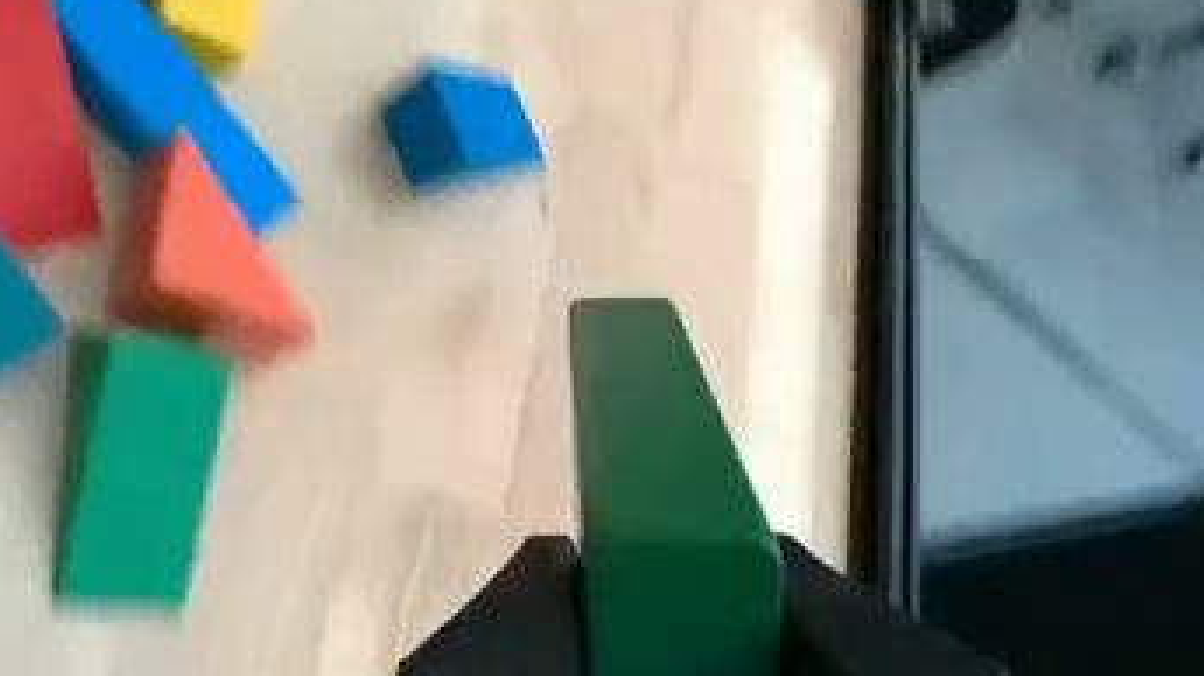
The overall length of the long green block at (148, 380) works out to 59 mm.
To grasp the long green block at (148, 380), the gripper must open about 30 mm.
